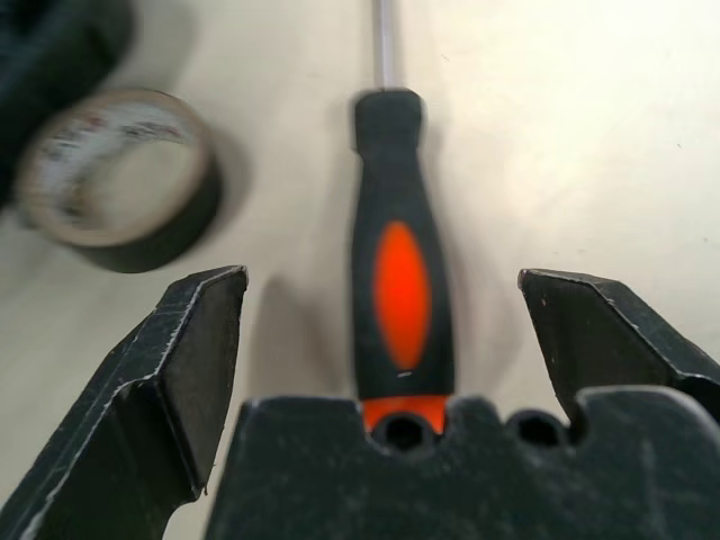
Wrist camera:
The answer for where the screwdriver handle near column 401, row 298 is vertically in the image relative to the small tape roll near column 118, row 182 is down.
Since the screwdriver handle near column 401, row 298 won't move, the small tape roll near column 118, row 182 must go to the right in the image to meet it.
